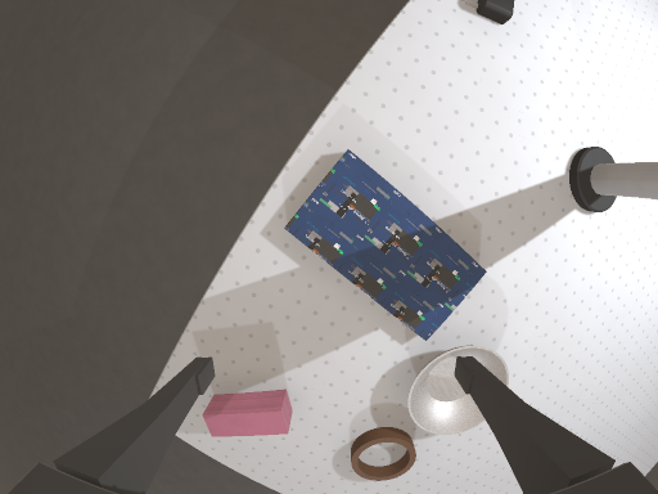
Which way to the roll of tape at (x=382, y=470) from the tool tip, left or right?
Right

With respect to the gripper, is the charger located on the left or on the right?
Right

The bowl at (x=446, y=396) closer than 700 millimetres to the fingertips?
Yes

You're trying to reach the point at (x=544, y=161). Move left or right?
Right

how much left or right till im lined up with the box at pixel (x=386, y=246)
56 millimetres right

